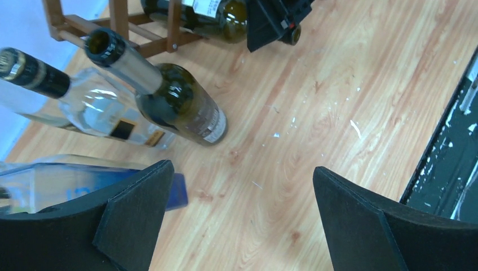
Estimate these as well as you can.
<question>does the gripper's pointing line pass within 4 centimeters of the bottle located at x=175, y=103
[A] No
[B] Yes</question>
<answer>A</answer>
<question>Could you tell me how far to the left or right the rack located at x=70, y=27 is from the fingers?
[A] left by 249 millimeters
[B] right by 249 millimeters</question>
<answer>A</answer>
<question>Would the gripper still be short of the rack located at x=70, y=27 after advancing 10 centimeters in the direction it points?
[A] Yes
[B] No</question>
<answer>A</answer>
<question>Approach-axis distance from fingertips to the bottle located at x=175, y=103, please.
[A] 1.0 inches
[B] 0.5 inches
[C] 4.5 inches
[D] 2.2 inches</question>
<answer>C</answer>
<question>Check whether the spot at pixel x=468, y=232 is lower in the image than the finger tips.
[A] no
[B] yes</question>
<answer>B</answer>
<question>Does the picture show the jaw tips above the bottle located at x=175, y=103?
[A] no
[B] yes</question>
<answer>A</answer>
